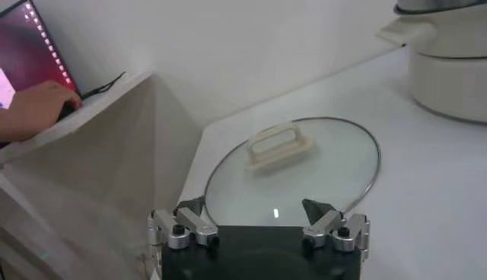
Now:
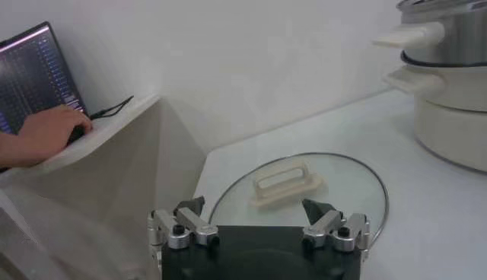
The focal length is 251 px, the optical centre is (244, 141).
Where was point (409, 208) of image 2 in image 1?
[402, 162]
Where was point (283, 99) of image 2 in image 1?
[277, 68]
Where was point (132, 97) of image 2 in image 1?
[123, 73]
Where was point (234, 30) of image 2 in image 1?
out of view
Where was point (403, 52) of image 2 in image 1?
[397, 5]
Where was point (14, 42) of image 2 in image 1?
out of view
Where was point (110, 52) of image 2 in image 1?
[97, 27]
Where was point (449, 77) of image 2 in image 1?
[442, 22]
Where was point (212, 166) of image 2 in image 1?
[208, 139]
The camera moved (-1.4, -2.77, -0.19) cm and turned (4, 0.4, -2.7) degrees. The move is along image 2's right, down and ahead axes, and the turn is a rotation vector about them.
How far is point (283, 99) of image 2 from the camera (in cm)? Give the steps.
Same point in image 1: (277, 68)
Lens distortion: small
With the camera's turn undone = (277, 68) rotated by (-4, -0.4, 2.7) degrees = (278, 88)
Disparity in y = 88 - 99 = -11 px
Pixels from centre = 88 - 141 = -53 px
Depth = (focal length · move down - pixels from centre · move ahead) / disparity = (251 · (-2.77) - (-53) · (-0.19)) / (-11) = (-695.27 - 10.07) / (-11) = -705.34 / (-11) = 64.1 cm
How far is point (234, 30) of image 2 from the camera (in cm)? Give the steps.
Same point in image 1: out of view, so can't triangulate
Depth by eye ≈ 58.7 cm
